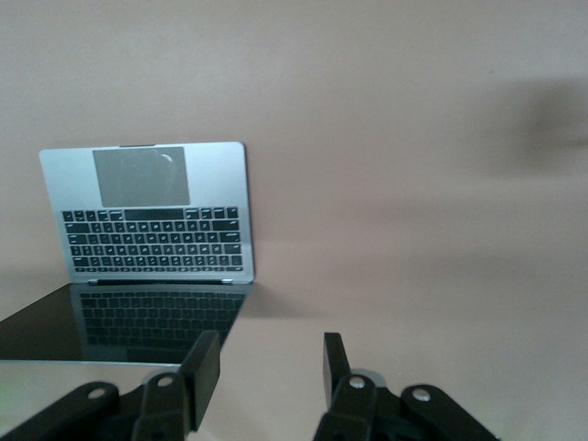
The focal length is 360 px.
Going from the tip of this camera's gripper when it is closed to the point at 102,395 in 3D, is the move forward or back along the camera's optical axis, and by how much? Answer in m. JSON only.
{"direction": "back", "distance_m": 0.059}

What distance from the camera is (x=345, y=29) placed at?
0.45 metres

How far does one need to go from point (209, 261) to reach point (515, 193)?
0.45 metres

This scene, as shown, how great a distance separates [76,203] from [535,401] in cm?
79.3

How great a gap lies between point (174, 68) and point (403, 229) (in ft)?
1.27

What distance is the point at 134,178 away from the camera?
515mm

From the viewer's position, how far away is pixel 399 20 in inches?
17.39

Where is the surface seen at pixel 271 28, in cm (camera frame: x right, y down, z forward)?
(-3.2, -24.8, 45.4)

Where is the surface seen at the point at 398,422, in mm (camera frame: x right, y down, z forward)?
(29, 58, 102)

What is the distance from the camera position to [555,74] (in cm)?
44.6

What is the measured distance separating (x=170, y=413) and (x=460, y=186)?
0.49 metres

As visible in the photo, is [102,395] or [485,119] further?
[485,119]

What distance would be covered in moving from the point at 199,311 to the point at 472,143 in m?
0.43

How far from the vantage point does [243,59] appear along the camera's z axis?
0.47 metres

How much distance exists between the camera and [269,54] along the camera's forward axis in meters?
0.46

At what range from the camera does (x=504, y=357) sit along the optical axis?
559 millimetres

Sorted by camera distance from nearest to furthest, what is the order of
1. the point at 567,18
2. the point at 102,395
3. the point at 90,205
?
1. the point at 102,395
2. the point at 567,18
3. the point at 90,205

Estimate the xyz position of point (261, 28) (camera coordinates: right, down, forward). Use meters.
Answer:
(-0.045, -0.250, 0.455)

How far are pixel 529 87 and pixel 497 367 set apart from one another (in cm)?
42.3

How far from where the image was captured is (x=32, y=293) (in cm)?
58.9

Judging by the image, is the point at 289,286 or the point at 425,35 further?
the point at 289,286

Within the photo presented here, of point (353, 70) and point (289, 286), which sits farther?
point (289, 286)

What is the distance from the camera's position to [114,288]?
55.3 centimetres

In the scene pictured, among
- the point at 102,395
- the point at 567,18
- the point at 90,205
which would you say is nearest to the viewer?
the point at 102,395

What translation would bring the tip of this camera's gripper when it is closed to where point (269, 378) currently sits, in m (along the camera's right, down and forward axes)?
(-0.034, 0.205, 0.437)

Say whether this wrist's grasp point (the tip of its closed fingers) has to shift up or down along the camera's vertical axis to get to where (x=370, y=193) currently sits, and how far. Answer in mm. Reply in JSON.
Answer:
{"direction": "up", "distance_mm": 100}

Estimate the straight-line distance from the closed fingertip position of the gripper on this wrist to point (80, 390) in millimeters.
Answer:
80
